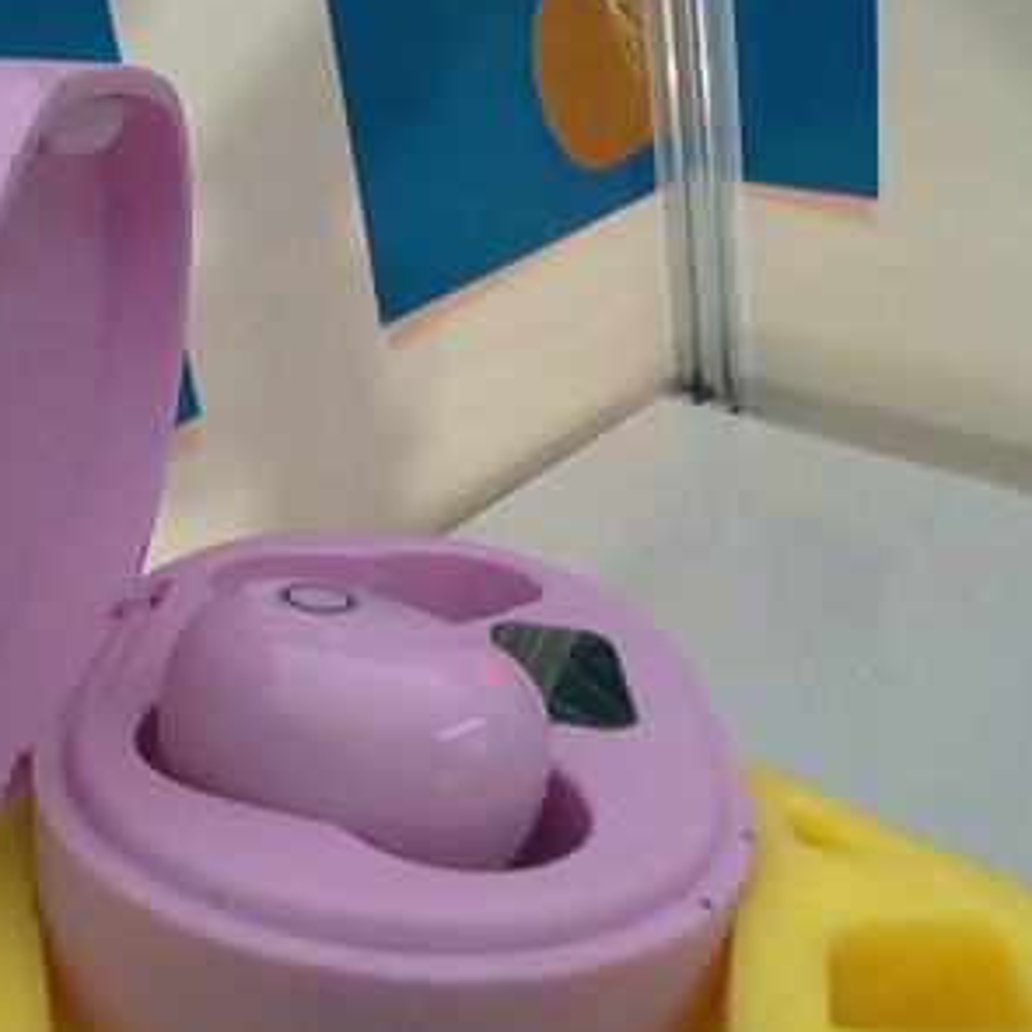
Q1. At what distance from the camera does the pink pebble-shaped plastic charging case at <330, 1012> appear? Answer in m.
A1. Around 0.059 metres.

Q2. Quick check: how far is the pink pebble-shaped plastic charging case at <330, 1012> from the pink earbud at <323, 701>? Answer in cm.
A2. About 1.4 centimetres, straight-line.

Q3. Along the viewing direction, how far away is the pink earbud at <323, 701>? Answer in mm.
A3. Around 68 millimetres.

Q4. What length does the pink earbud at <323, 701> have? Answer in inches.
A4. It's 0.8 inches long.

